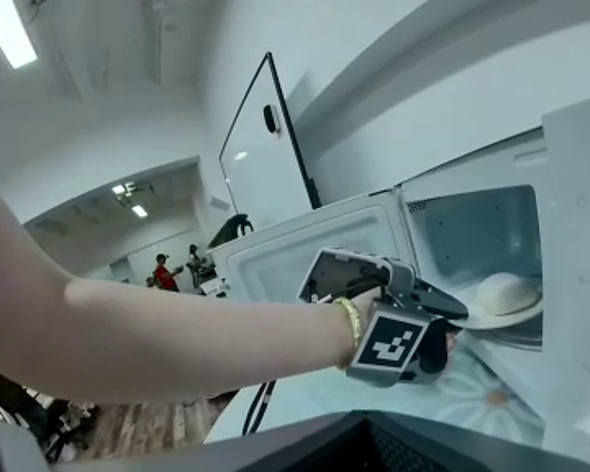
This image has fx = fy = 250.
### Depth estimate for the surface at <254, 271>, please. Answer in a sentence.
The camera's distance to the surface at <254, 271> comes out to 46.6 centimetres.

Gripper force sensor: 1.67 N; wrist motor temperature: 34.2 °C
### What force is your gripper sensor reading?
Your gripper force sensor reads 1.67 N.

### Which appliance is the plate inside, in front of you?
Microwave

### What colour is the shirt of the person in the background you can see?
Red

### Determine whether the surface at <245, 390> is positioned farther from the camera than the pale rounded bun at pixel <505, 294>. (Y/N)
Y

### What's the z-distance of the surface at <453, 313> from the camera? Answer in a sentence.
By my estimate, the surface at <453, 313> is 23.8 centimetres from the camera.

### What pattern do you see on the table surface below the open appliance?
A large flower

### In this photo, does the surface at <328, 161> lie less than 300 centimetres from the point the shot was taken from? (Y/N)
Y

